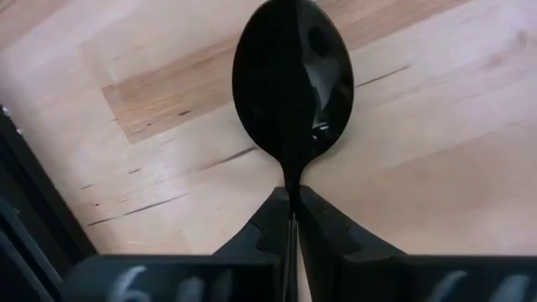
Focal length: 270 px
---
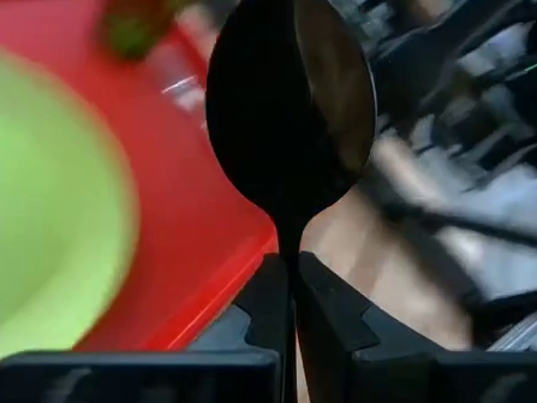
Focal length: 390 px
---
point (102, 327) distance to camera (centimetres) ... 28
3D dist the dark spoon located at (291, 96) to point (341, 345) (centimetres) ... 6
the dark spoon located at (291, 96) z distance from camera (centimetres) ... 10
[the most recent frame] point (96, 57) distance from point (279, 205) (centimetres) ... 35
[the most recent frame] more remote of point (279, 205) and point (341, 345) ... point (279, 205)
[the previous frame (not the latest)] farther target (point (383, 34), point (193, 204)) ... point (193, 204)
